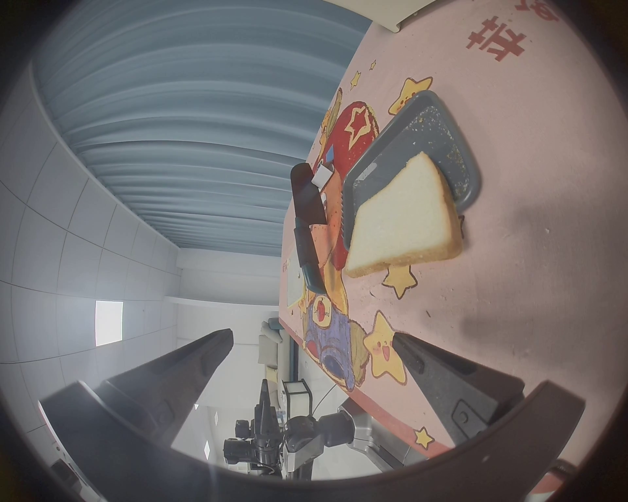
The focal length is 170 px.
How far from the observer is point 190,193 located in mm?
1427

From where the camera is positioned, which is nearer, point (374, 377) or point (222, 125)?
point (374, 377)

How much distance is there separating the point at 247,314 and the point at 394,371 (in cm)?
385.6

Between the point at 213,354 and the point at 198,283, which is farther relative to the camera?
the point at 198,283

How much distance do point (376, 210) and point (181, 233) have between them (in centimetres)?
326.4

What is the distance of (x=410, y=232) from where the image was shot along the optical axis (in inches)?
3.58

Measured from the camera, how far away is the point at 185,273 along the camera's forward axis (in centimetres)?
322.5

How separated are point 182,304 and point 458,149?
14.526 ft

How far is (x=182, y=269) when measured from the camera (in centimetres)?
323.2

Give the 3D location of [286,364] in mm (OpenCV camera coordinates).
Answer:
(-576, 2313, 3033)

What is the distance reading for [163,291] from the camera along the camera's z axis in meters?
2.63

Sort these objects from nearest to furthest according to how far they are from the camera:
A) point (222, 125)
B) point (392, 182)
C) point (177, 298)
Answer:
1. point (392, 182)
2. point (222, 125)
3. point (177, 298)

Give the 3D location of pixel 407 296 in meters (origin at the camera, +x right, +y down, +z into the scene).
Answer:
(0.073, 0.036, 0.120)

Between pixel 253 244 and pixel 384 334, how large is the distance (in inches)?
121.38

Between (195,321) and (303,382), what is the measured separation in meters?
2.60

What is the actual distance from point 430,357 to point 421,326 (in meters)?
0.05

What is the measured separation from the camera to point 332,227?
0.28 meters

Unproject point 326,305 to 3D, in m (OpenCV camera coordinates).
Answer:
(0.020, 0.089, 0.270)

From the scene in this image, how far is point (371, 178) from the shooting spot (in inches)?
6.86

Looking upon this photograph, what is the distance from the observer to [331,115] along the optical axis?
1.111 feet

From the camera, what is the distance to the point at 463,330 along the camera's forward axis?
2.86 inches

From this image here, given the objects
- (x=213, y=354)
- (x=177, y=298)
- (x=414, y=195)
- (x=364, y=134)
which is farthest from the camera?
(x=177, y=298)

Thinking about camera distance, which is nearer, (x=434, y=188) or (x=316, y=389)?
(x=434, y=188)
